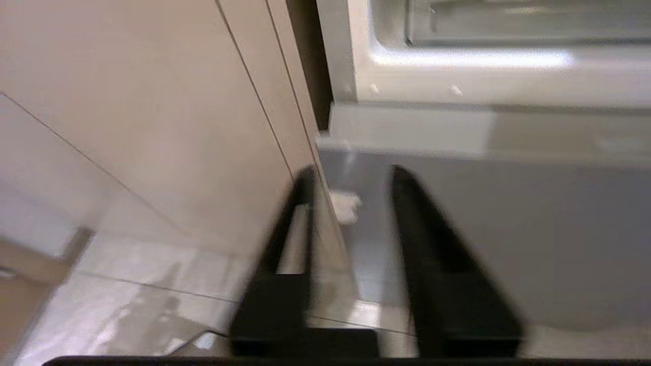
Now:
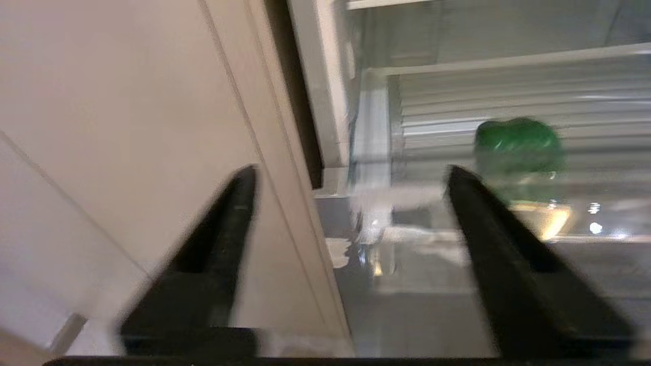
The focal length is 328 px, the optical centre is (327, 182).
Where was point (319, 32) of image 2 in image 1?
out of view
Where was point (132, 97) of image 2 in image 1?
out of view
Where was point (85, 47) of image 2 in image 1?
out of view
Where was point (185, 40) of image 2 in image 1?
out of view
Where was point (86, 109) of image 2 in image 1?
out of view
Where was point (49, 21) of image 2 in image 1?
out of view
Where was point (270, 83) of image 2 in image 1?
out of view
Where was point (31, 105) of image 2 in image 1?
out of view
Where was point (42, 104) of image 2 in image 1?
out of view
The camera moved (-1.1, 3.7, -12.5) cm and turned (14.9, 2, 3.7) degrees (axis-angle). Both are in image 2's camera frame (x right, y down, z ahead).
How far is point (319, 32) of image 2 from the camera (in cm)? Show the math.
Match in image 1: out of view, so can't triangulate
Depth by eye ≈ 33.1 cm
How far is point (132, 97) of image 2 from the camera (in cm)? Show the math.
Match in image 1: out of view, so can't triangulate
Depth by eye ≈ 42.1 cm
